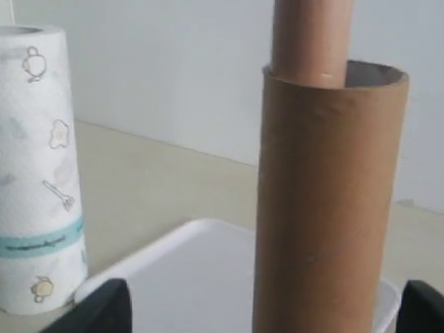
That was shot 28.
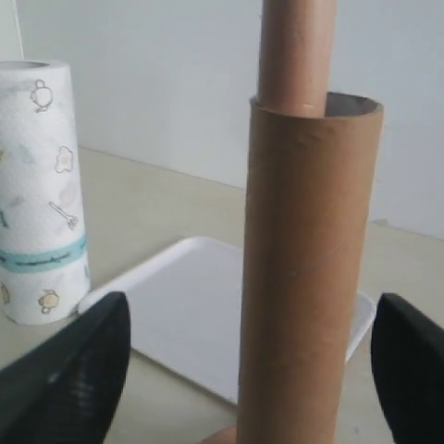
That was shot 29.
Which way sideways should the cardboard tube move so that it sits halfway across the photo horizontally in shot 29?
left
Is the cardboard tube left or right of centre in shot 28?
right
